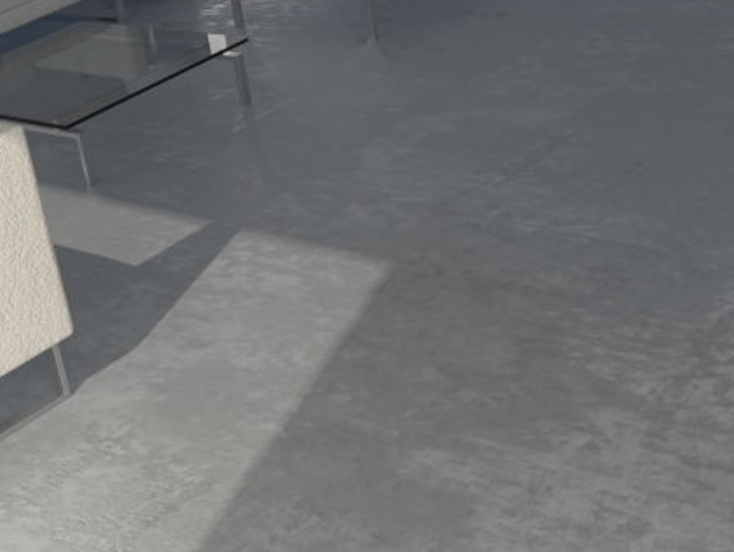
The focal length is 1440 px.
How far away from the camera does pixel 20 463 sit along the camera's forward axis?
2665 mm

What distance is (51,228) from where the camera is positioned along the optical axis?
145 inches

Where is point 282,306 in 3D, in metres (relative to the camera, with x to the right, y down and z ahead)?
(-0.18, 0.07, 3.11)

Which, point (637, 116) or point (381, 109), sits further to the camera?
point (381, 109)

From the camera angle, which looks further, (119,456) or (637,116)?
(637,116)

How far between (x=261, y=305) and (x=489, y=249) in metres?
0.52

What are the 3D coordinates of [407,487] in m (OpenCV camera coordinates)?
(0.07, 0.36, 2.45)

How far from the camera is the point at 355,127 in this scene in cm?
403

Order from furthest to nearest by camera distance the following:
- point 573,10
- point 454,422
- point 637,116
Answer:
point 573,10 → point 637,116 → point 454,422

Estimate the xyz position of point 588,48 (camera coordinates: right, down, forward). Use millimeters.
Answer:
(636, -662, 4342)

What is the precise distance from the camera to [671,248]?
3.12 meters

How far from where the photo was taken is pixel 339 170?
3762mm

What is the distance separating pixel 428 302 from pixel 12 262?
2.92 ft

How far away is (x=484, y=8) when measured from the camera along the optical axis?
15.9 feet

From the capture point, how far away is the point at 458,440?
101 inches

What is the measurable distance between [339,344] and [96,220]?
1031mm

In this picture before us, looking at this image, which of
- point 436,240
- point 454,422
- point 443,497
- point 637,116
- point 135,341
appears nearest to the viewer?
point 443,497

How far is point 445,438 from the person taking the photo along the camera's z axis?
2569 millimetres

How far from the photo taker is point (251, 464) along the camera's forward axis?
2566 mm

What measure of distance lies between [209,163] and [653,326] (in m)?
1.53

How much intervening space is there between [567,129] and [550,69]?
479 millimetres

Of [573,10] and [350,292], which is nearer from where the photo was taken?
[350,292]

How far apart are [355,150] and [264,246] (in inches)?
22.8
